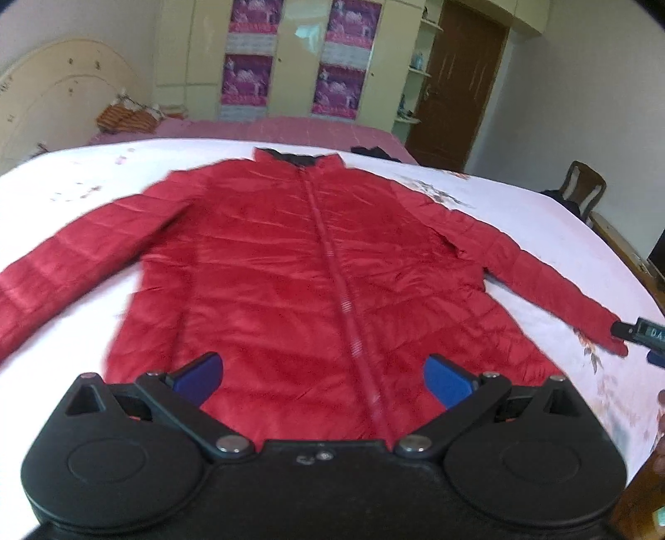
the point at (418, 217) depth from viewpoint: 0.500m.
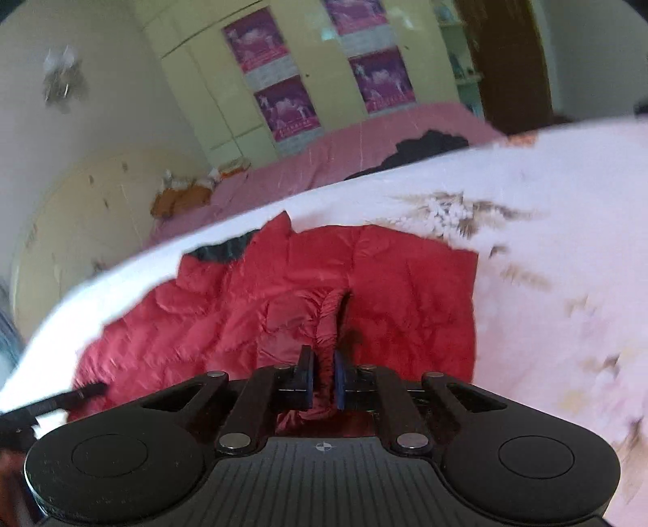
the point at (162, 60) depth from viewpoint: 1.562m.
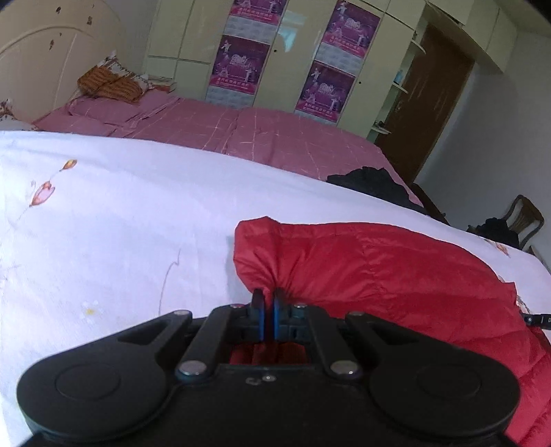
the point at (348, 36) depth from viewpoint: 1.560m.
